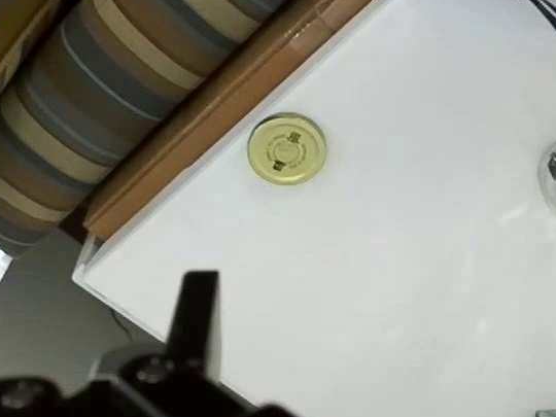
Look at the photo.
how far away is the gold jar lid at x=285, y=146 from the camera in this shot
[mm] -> 641
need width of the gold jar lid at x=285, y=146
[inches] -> 2.6
